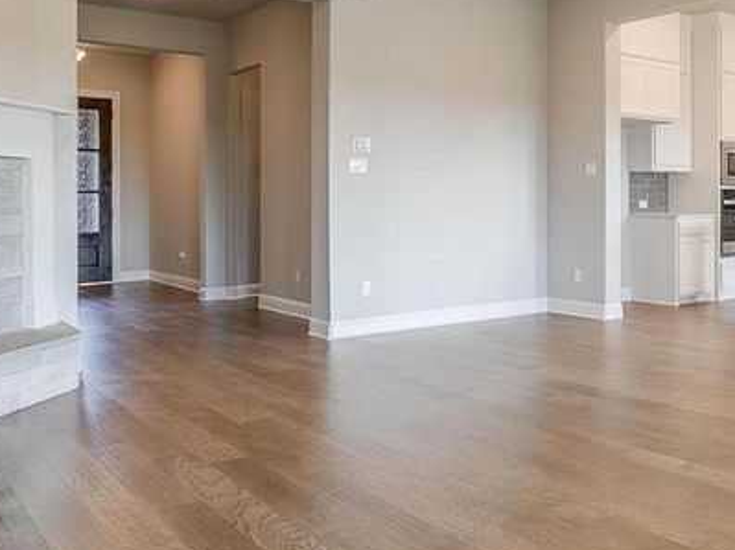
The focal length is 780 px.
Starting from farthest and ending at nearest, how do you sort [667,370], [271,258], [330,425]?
[271,258] > [667,370] > [330,425]

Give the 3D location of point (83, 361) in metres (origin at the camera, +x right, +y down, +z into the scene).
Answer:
(-1.78, 0.54, 5.56)

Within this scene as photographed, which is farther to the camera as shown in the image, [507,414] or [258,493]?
[507,414]

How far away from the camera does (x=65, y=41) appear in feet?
16.7

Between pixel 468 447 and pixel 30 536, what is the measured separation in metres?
1.59

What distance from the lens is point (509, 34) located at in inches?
272

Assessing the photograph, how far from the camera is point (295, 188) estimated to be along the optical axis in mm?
7430

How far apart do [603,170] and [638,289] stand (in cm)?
182

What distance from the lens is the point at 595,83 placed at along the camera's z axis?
21.8 ft

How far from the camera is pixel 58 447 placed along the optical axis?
3.65m

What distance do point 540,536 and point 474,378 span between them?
2207 mm

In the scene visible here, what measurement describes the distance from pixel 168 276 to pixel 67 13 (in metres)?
5.42

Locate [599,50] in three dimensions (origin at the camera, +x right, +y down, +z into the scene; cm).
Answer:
(207, -200, 656)

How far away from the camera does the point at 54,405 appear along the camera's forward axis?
4386 mm

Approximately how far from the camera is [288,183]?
7547 mm

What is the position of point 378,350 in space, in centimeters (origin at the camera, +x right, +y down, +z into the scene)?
(12, 52, 563)

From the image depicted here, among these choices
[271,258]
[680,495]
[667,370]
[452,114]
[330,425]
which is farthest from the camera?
[271,258]

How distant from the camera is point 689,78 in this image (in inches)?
305

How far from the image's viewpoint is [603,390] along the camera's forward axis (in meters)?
4.21

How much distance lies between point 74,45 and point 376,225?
247cm

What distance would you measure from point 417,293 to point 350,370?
1.73m

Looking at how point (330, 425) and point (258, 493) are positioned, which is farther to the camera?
point (330, 425)

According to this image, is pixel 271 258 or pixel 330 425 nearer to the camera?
pixel 330 425
